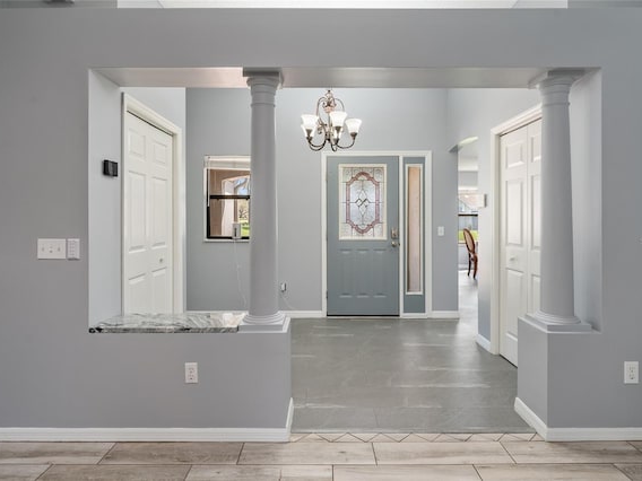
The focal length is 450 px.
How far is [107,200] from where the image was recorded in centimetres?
267

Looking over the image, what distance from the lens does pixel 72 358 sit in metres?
2.47

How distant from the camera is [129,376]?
2467 mm

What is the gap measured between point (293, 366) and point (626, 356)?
2338 millimetres

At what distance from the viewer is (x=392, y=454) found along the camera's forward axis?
2336 millimetres

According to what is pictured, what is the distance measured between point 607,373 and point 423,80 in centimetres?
194

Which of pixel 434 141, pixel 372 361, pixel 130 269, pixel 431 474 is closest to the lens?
pixel 431 474

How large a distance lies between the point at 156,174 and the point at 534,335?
285 cm

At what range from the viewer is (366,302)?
566 centimetres

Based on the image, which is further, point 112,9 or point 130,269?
point 130,269

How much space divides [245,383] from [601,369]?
1.95m

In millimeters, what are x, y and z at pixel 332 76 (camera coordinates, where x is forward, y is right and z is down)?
(2604, 68, -949)

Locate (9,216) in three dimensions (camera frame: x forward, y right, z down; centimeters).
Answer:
(247, -171, -13)

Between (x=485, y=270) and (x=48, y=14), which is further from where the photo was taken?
(x=485, y=270)

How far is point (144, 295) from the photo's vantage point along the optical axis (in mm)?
3263

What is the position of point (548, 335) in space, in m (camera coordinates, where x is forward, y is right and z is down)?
(2.48, 1.25, 0.52)

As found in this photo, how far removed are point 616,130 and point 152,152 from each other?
3.02 m

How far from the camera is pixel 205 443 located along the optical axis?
2.45 metres

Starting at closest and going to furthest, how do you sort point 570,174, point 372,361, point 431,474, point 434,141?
point 431,474 → point 570,174 → point 372,361 → point 434,141

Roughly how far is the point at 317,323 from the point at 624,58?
3862mm

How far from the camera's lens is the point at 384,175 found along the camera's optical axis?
5633 mm

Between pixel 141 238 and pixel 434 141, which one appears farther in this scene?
pixel 434 141

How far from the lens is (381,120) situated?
221 inches
